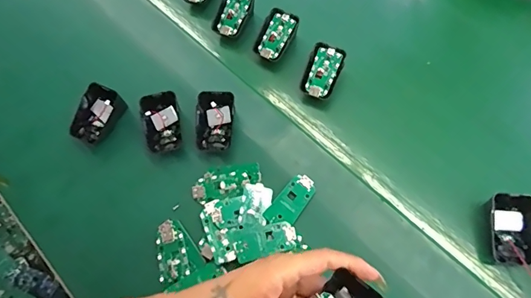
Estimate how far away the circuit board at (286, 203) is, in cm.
43.7
